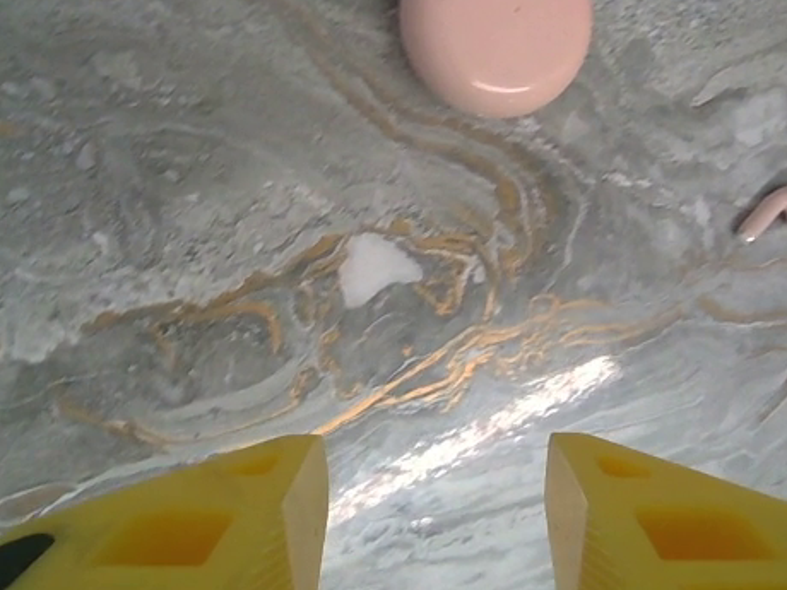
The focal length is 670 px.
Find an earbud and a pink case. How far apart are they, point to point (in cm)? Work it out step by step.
Earbud: at (786, 209), depth ~ 21.1 cm
Pink case: at (495, 12), depth ~ 15.6 cm
Difference across the image ~ 10.8 cm
Depth difference = 21.1 - 15.6 = 5.5 cm
Distance = sqrt(difference across the image**2 + depth difference**2) = sqrt(10.8**2 + 5.5**2) = 12.1 cm
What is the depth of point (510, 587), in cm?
19.4
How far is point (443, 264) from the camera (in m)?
0.179
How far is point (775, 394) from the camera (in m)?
0.222
